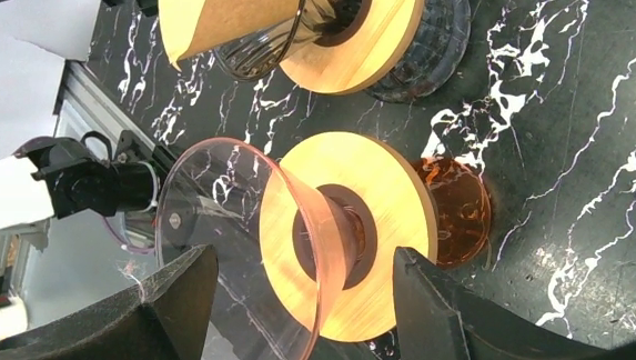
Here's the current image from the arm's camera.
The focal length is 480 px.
- Say the depth of the surface at column 527, row 80.
- That's 34.2 cm.
- Tell me the distance between the camera and the surface at column 534, row 8.
- 33.9 cm, roughly.
- Distance between the surface at column 411, row 123 and the surface at column 534, row 8 please
- Roughly 12.2 cm in a straight line.
- How far from the camera would you say the surface at column 584, row 52 is?
- 31.9 cm from the camera.
- Find the depth of the surface at column 411, row 123.
- Around 40.0 cm.
- I'd like to know the distance between the surface at column 155, row 58 and the surface at column 527, row 80.
- About 47.0 cm.
- Tell me whether the surface at column 155, row 58 is closer to the camera than the surface at column 310, row 125.
- nope
- Checking: how far is the surface at column 111, row 250 from my camera right now?
- The surface at column 111, row 250 sits about 71.6 cm away.
